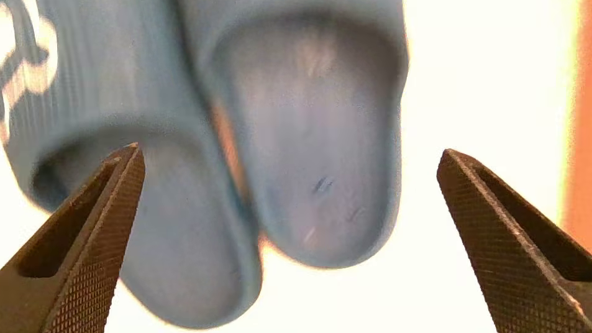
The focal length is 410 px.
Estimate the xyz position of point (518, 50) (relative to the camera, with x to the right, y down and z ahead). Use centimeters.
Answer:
(11.8, -6.2, 22.9)

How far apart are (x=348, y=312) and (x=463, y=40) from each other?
0.189m

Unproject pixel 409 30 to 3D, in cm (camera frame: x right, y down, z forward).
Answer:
(5.9, -7.2, 22.0)

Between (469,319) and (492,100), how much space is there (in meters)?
0.156

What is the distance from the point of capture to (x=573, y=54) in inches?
9.08

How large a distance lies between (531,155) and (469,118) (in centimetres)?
4.5

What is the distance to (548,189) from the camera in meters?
0.259

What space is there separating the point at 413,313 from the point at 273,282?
10.1cm

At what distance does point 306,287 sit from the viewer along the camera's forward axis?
0.278 metres

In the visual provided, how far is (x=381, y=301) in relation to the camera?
0.934 feet

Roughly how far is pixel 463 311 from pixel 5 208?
311mm

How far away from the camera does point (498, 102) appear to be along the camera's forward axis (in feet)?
0.782

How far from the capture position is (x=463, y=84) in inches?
9.22

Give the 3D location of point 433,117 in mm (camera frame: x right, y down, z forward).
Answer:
(78, -28, 240)

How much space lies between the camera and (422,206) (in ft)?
0.851

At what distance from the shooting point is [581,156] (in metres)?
0.252

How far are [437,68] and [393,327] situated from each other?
18.0cm

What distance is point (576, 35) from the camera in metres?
0.227
